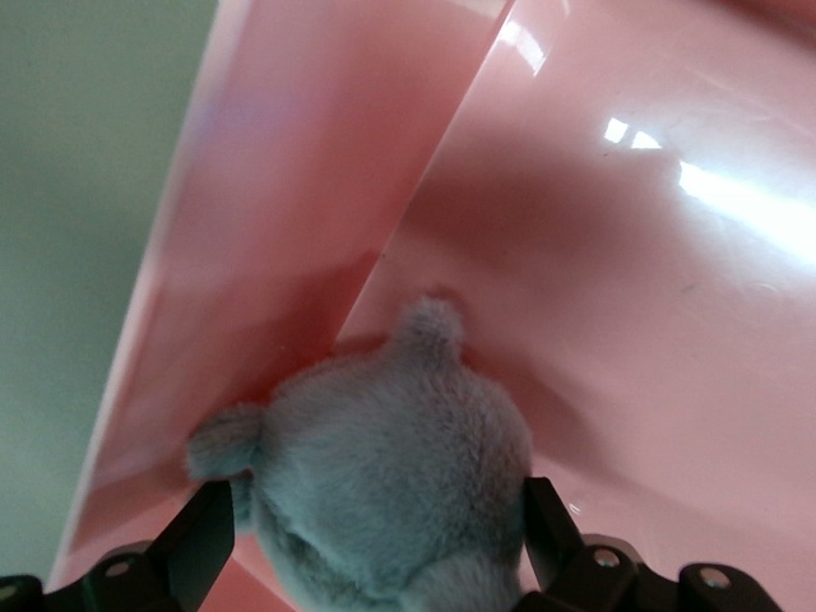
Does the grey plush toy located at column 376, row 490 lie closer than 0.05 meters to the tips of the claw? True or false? True
